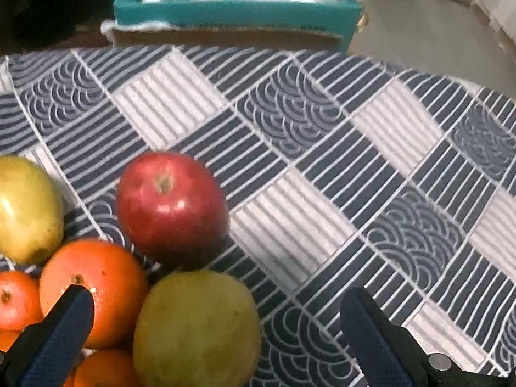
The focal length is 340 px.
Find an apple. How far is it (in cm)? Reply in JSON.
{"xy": [172, 210], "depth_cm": 18.6}
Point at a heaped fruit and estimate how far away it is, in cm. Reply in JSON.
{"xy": [199, 329], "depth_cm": 14.8}
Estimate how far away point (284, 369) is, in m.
0.192
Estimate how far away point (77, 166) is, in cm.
25.6
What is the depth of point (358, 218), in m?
0.241
